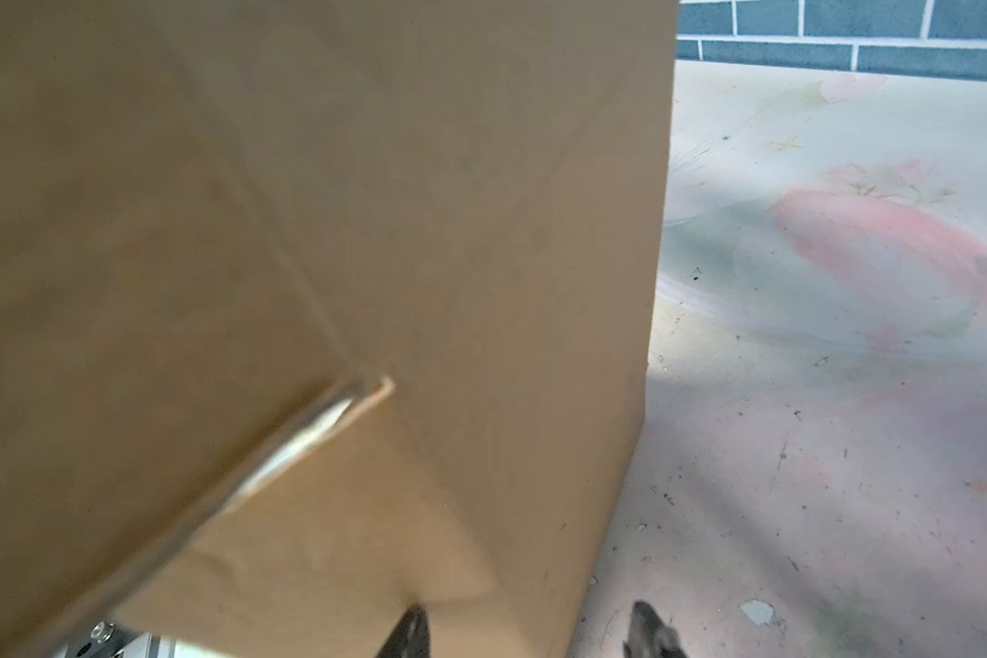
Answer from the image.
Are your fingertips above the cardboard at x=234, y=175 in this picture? no
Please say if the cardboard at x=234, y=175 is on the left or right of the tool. left
